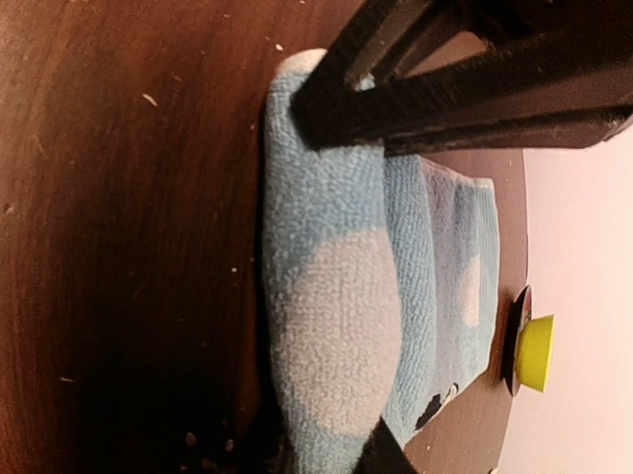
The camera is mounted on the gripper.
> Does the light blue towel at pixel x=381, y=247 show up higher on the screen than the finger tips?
Yes.
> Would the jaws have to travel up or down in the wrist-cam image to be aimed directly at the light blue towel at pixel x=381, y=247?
Up.
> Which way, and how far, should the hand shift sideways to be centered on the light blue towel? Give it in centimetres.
Right: 1.1cm.
